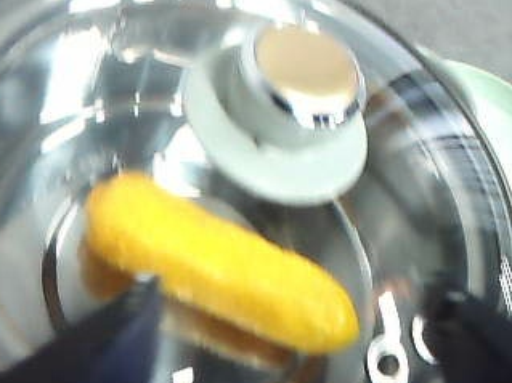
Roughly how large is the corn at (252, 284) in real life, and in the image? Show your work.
Real span ≈ 13.3 cm
Endpoints: (88, 200), (355, 337)
Apparent span = √((355 - 88)² + (337 - 200)²) = 300 px
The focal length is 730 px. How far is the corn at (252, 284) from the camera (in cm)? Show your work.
Depth = focal length × real span / apparent span = 730 × 13.3 / 300 = 32.4 cm
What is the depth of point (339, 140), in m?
0.257
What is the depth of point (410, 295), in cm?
32.7
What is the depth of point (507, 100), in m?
0.584
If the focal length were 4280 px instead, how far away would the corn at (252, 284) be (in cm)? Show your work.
Depth = focal length × real span / apparent span = 4280 × 13.3 / 300 = 189.7 cm
